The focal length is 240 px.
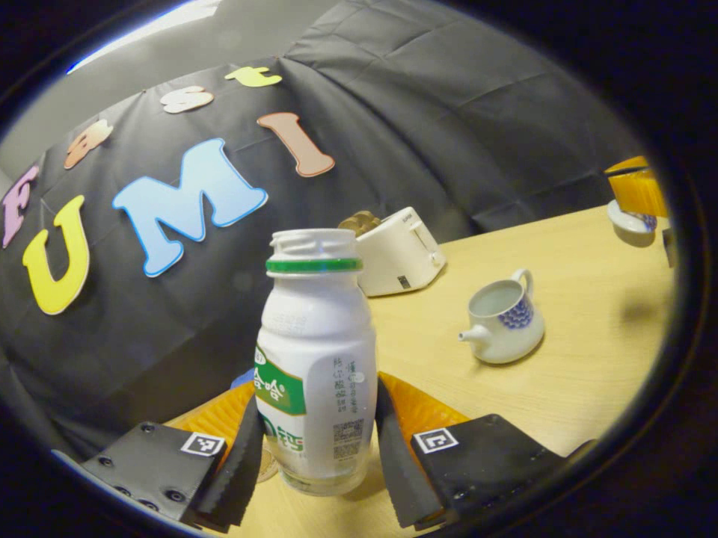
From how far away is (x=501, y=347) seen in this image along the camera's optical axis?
201mm

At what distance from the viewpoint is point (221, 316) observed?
47.0cm

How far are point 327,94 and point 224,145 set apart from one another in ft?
1.670

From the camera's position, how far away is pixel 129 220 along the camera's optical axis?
0.378m

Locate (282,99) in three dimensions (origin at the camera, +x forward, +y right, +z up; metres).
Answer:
(0.627, -0.237, 0.708)

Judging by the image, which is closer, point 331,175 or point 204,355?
point 204,355

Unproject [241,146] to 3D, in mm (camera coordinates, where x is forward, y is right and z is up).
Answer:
(539, -317, 404)

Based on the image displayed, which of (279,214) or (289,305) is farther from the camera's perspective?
(279,214)

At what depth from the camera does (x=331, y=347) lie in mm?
82

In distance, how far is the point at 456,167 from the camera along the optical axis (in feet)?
2.176

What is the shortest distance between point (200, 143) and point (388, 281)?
67.0 centimetres

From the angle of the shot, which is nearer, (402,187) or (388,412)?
(388,412)

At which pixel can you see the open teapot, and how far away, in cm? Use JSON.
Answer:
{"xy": [500, 318], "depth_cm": 19.6}

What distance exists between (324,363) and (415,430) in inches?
2.11

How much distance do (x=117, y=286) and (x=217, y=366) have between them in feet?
1.125

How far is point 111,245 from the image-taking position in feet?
1.141

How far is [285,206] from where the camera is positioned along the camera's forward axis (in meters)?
0.576

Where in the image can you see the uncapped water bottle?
(315, 358)

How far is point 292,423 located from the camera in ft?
0.260
